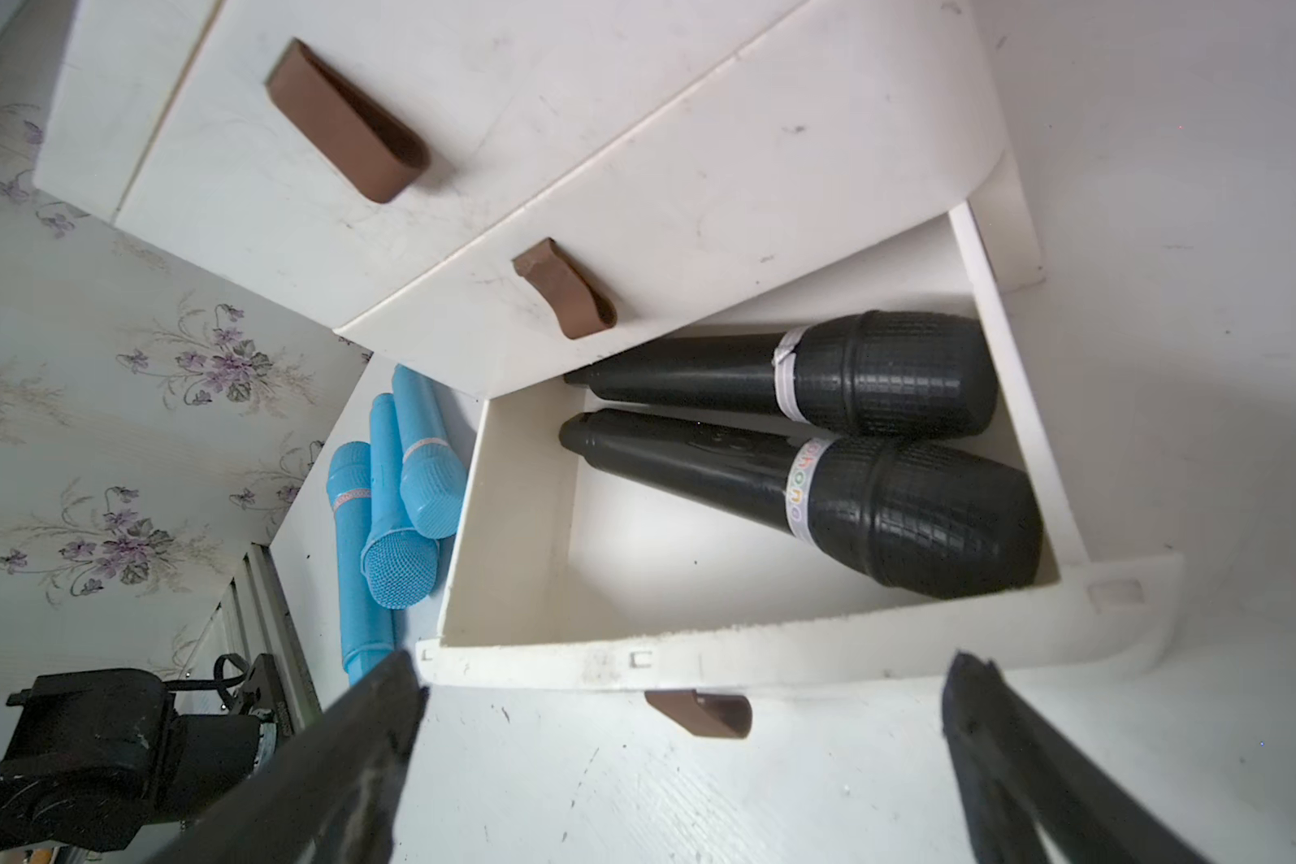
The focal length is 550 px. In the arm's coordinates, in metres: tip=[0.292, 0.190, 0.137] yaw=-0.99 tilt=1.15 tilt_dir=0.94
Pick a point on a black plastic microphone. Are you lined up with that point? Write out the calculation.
Black plastic microphone: pixel (919, 513)
Spot straight below the gripper: (914, 715)
Offset right in the picture ≈ 0.026 m
Offset up in the picture ≈ 0.047 m
Picture right, in the arm's axes = (cos(yaw), sin(yaw)) = (cos(-0.99), sin(-0.99)) = (0.549, -0.836)
Picture up, in the arm's axes = (-sin(yaw), cos(yaw)) = (0.836, 0.549)
Move = offset right × picture right + offset up × picture up = 0.026 × (0.549, -0.836) + 0.047 × (0.836, 0.549) = (0.054, 0.004) m
New position = tip + move = (0.292, 0.190) + (0.054, 0.004) = (0.346, 0.194) m
Length of the move = √(0.054² + 0.004²) = 0.054 m
Lined up (within 0.02 m)? 0.054 ≥ 0.02, so no
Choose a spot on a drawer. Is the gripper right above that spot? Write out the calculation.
Drawer: pixel (610, 584)
Spot straight below the gripper: (914, 715)
Offset right in the picture ≈ -0.136 m
Offset up in the picture ≈ 0.055 m
Picture right, in the arm's axes = (cos(yaw), sin(yaw)) = (cos(-0.99), sin(-0.99)) = (0.549, -0.836)
Picture up, in the arm's axes = (-sin(yaw), cos(yaw)) = (0.836, 0.549)
Move = offset right × picture right + offset up × picture up = -0.136 × (0.549, -0.836) + 0.055 × (0.836, 0.549) = (-0.029, 0.144) m
New position = tip + move = (0.292, 0.190) + (-0.029, 0.144) = (0.263, 0.334) m
Length of the move = √((-0.029)² + 0.144²) = 0.147 m
Lined up (within 0.02 m)? 0.147 ≥ 0.02, so no
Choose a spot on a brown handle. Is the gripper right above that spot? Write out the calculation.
Brown handle: pixel (582, 310)
Spot straight below the gripper: (914, 715)
Offset right in the picture ≈ -0.048 m
Offset up in the picture ≈ 0.107 m
Picture right, in the arm's axes = (cos(yaw), sin(yaw)) = (cos(-0.99), sin(-0.99)) = (0.549, -0.836)
Picture up, in the arm's axes = (-sin(yaw), cos(yaw)) = (0.836, 0.549)
Move = offset right × picture right + offset up × picture up = -0.048 × (0.549, -0.836) + 0.107 × (0.836, 0.549) = (0.063, 0.099) m
New position = tip + move = (0.292, 0.190) + (0.063, 0.099) = (0.355, 0.289) m
Length of the move = √(0.063² + 0.099²) = 0.117 m
Lined up (within 0.02 m)? 0.117 ≥ 0.02, so no
